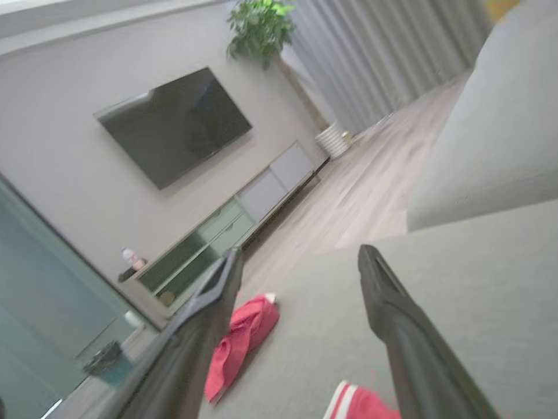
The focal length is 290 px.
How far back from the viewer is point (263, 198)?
2.65 meters

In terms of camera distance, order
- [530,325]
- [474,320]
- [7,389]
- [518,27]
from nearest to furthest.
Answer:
1. [530,325]
2. [474,320]
3. [518,27]
4. [7,389]

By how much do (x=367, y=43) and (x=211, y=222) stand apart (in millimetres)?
2883

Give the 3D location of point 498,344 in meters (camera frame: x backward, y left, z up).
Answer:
(-0.186, -0.158, -0.096)

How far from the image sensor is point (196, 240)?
7.535 feet

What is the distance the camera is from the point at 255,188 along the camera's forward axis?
263.9 cm

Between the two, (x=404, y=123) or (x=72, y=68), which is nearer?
(x=72, y=68)

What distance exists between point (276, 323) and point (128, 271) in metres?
2.00

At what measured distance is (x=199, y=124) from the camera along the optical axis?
2.80 meters

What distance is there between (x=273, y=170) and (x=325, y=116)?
5.537ft

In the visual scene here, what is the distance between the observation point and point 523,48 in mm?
808

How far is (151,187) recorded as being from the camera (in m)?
2.48

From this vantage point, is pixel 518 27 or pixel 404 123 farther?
pixel 404 123

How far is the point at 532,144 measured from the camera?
42.1cm

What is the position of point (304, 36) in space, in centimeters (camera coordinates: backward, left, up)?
(-390.3, -33.7, 226.1)

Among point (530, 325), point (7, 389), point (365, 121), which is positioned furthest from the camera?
point (365, 121)

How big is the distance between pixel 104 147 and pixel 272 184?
1396mm

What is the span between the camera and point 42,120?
2190 mm

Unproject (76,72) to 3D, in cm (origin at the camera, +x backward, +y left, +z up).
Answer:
(-240.0, 160.5, 108.4)

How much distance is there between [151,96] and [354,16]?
8.162 ft

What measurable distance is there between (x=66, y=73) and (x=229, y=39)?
1737mm

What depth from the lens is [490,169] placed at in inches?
17.94

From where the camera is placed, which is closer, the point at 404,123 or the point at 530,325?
the point at 530,325
